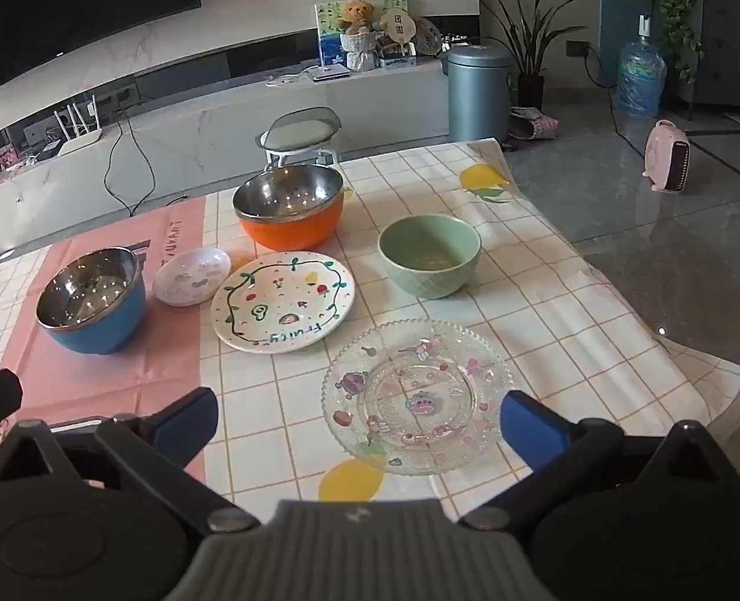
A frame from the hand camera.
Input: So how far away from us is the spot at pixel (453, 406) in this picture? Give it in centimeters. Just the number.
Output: 32.6
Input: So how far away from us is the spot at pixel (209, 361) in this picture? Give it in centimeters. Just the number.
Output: 37.9
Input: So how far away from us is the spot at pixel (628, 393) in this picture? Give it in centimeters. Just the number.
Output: 31.0
